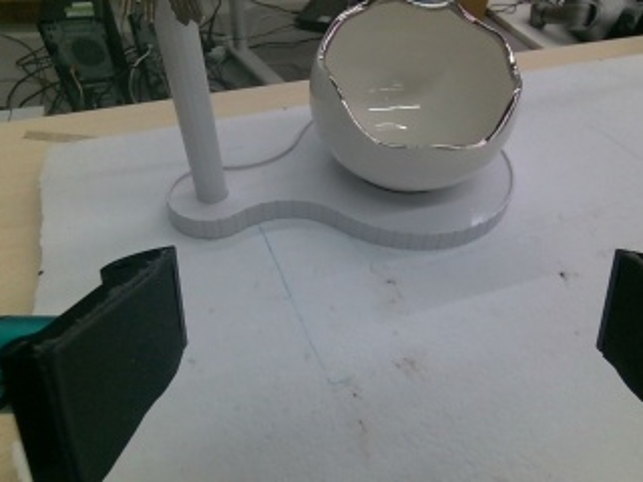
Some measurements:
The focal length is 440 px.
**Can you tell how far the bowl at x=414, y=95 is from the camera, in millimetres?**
331 millimetres.

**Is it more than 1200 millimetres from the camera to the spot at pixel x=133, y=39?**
Yes.

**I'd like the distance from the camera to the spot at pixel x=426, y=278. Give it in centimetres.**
26.9 centimetres.

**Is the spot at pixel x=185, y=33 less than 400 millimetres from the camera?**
Yes.

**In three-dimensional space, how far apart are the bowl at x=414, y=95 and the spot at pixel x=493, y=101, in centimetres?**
6.6 centimetres.

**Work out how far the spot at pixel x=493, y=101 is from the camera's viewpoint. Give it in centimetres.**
28.4 centimetres.

